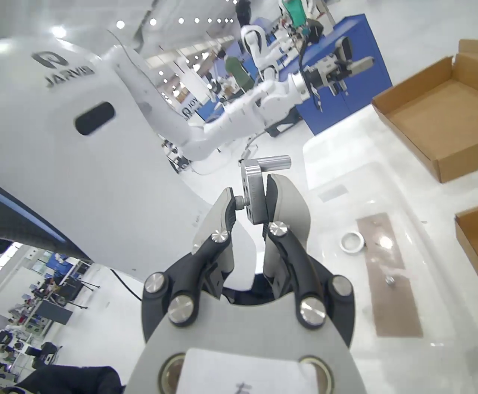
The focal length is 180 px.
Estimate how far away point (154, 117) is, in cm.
47.8
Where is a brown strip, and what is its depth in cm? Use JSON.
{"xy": [396, 313], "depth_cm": 25.9}
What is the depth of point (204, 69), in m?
5.210
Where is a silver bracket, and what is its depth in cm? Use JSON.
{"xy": [253, 168], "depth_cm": 12.5}
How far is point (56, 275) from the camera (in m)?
3.067
